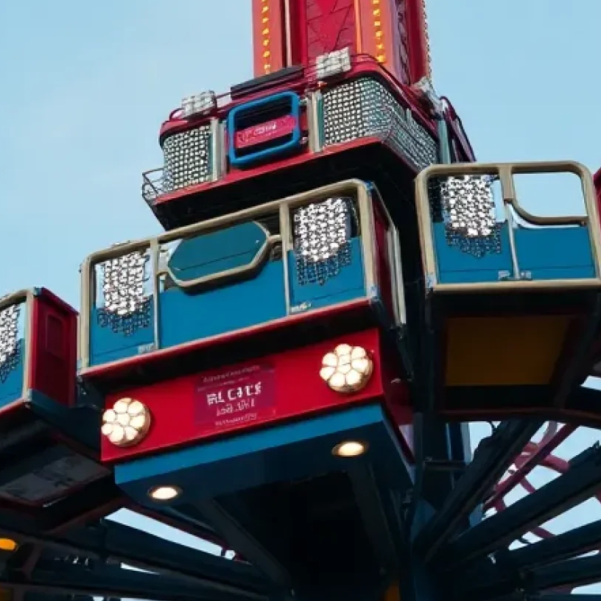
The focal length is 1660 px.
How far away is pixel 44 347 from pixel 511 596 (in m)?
9.51

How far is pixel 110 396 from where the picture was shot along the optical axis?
933 inches

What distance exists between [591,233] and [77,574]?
10.8m

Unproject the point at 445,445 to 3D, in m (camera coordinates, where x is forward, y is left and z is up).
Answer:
(30.54, -2.65, -2.66)

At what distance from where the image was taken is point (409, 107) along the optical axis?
2947 cm

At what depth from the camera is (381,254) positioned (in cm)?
2332

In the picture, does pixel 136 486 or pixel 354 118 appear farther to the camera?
pixel 354 118

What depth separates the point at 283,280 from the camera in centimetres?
2315

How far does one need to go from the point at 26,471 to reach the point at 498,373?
746 cm

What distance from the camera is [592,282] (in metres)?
22.4

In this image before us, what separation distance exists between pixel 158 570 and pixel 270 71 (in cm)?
998

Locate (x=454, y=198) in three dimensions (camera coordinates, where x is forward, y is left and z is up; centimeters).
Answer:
(2352, -217, 144)

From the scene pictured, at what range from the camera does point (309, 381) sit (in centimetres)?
2248

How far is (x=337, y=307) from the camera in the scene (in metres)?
22.3

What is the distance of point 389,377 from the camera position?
893 inches

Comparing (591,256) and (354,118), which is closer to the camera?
(591,256)

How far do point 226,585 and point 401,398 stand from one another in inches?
278

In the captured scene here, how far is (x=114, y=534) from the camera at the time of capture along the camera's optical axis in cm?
2754

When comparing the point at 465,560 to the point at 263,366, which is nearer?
the point at 263,366

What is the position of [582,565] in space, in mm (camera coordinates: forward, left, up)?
(28167, -4746, -4461)

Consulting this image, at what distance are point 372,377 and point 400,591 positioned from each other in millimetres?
6678
